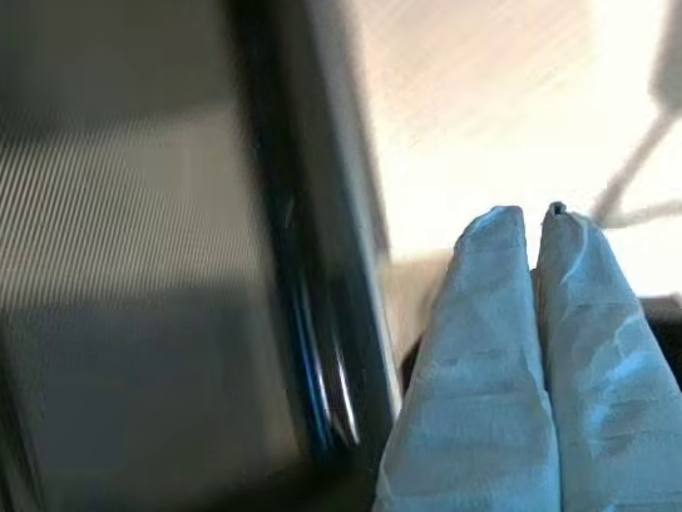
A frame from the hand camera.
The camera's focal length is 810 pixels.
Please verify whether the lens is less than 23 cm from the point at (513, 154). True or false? false
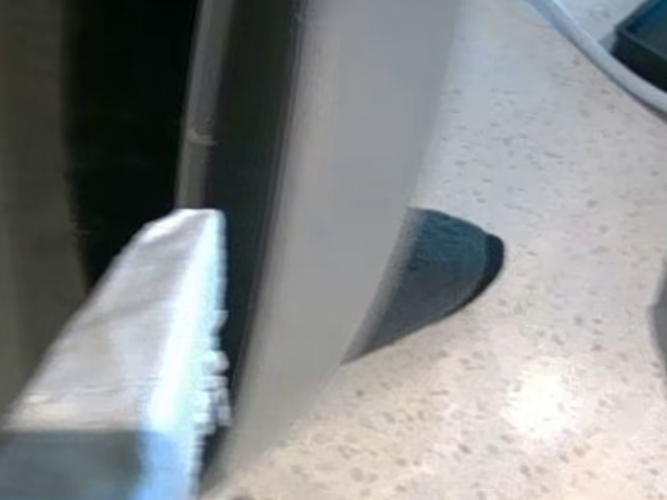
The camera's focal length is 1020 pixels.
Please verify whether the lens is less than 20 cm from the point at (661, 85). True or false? false
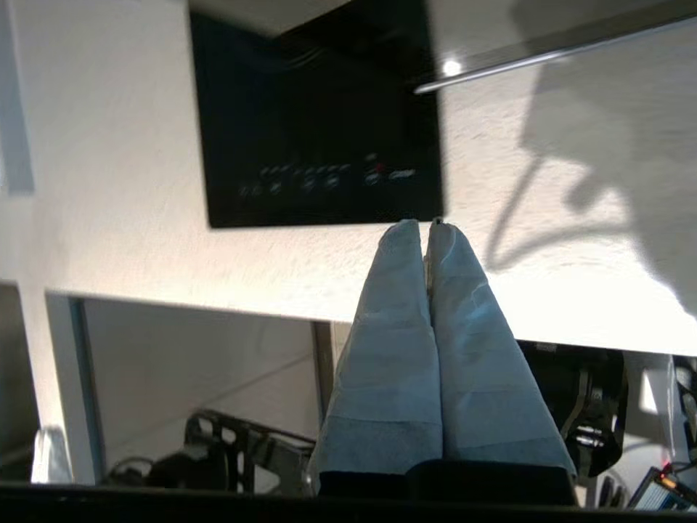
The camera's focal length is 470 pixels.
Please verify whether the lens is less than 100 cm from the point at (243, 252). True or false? true
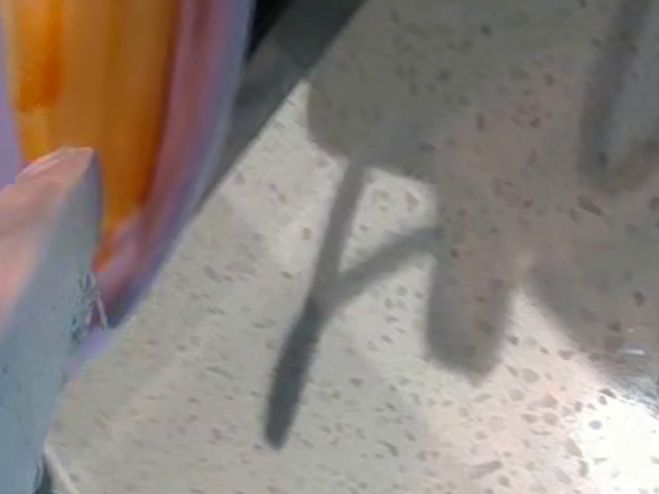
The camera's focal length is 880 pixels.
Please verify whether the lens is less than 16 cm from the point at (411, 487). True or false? false
